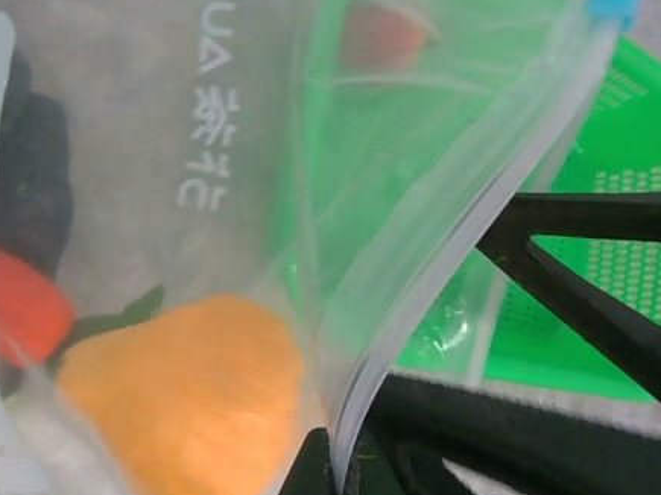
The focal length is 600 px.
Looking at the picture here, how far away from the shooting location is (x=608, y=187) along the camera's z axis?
1.776 feet

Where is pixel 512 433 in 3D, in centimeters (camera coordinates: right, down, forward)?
(2.6, 2.6, 8.3)

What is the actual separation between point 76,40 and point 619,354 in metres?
0.323

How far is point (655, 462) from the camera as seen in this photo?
7.5cm

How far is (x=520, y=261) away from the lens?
6.01 inches

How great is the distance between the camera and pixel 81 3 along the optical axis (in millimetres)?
339

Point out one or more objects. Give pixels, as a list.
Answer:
- zipper [455, 236]
- food [190, 410]

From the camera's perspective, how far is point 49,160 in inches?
12.86

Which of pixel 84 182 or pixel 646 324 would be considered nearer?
pixel 646 324

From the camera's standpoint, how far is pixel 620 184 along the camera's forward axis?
20.97 inches

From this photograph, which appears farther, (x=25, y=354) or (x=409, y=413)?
(x=25, y=354)

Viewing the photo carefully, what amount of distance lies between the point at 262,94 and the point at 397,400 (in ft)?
0.957

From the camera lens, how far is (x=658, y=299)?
0.484 meters

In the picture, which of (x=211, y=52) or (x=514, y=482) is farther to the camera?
(x=211, y=52)

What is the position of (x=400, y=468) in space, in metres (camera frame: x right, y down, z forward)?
(0.012, 0.037, 0.099)

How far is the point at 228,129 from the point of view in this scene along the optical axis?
1.170 ft

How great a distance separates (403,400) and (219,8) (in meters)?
0.335

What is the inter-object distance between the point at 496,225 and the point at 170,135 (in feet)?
0.826
